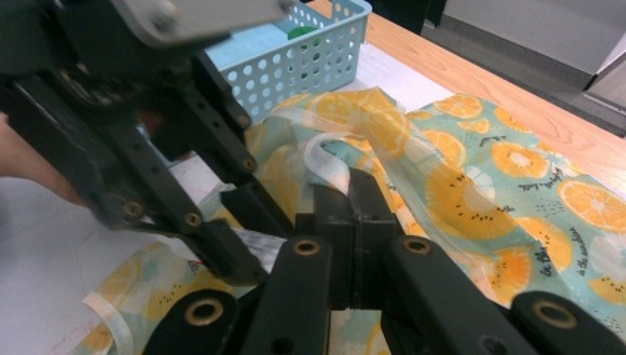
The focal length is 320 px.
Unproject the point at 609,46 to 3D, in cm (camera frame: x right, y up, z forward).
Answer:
(111.7, 49.1, 120.4)

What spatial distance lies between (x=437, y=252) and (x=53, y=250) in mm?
299

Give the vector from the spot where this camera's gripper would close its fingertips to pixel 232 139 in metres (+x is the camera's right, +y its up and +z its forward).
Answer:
(-0.046, 0.024, 0.038)

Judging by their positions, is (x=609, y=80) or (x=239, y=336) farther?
(x=609, y=80)

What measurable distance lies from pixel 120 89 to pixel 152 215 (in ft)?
0.154

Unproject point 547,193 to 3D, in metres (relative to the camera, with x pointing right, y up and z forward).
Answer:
(0.180, -0.012, 0.245)

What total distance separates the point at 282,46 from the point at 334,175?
0.204 metres

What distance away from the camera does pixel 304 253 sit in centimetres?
7.0

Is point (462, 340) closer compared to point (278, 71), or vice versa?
point (462, 340)

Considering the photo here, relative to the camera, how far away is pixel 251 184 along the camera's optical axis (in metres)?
0.145

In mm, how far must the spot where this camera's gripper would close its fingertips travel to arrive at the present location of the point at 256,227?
59

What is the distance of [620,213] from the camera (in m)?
0.230

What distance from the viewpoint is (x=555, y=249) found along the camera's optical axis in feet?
0.749

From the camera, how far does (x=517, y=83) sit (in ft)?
4.562

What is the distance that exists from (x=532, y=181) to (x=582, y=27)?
144.4cm

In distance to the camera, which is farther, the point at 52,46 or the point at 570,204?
the point at 570,204

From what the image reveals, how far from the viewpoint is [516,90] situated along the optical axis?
15.30 inches

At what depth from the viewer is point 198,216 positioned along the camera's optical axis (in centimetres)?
12.6

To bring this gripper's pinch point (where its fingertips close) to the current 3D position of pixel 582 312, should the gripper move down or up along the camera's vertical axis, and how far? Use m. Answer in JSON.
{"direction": "down", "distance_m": 0.017}

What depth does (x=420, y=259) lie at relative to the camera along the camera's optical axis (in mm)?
68

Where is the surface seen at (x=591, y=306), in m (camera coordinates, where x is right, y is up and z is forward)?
(0.180, -0.084, 0.206)

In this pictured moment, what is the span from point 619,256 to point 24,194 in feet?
1.565

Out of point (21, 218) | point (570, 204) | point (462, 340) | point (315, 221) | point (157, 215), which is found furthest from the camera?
point (21, 218)

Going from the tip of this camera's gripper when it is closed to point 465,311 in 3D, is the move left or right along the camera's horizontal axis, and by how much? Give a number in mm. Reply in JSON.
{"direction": "right", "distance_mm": 17}

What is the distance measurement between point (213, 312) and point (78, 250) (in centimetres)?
25.9

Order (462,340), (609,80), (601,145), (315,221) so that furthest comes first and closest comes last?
(609,80) → (601,145) → (315,221) → (462,340)

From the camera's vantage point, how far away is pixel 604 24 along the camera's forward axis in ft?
3.894
